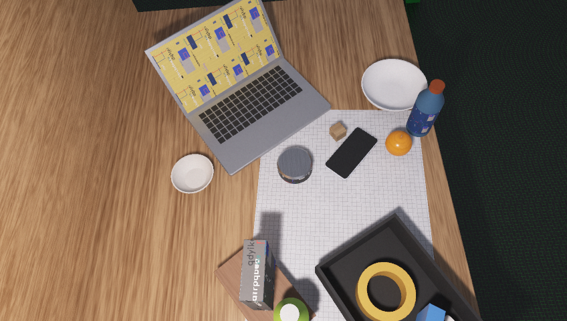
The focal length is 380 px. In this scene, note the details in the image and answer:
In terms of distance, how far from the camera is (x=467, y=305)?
0.70 m

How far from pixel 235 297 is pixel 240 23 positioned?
2.174ft

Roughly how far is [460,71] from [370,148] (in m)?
1.22

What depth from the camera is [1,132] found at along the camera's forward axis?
635mm

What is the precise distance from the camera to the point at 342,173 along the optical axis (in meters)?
0.90

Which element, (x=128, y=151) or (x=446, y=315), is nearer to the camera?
(x=446, y=315)

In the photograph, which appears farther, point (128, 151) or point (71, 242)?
point (128, 151)

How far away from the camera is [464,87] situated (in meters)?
1.83

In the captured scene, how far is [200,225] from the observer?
0.88m

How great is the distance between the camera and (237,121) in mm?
986

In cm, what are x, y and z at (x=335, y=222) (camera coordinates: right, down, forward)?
(11.9, 14.1, 86.1)

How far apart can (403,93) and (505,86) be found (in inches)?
44.10

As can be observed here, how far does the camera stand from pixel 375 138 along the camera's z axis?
941 millimetres

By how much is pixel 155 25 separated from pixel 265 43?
398mm

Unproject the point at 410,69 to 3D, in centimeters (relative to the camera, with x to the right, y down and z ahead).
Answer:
(33.5, -24.1, 100.1)

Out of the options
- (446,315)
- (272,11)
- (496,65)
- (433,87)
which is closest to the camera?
(446,315)

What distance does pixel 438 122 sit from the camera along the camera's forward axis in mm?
1753
